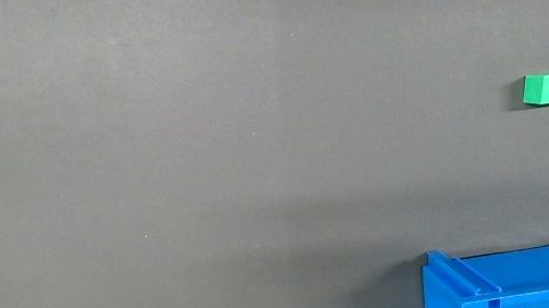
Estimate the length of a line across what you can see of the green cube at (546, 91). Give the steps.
Physical size ≈ 3.6 cm
Endpoints: (546, 74), (546, 103)
Size in pixels = 103 - 74 = 29 px
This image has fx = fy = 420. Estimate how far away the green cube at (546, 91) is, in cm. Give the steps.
Depth = focal length × physical size / size in pixels = 420 × 3.6 / 29 = 52.1 cm
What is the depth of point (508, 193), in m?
0.58
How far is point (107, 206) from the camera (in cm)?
59.9
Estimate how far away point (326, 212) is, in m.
0.59
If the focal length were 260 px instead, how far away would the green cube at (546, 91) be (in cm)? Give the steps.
Depth = focal length × physical size / size in pixels = 260 × 3.6 / 29 = 32.3 cm
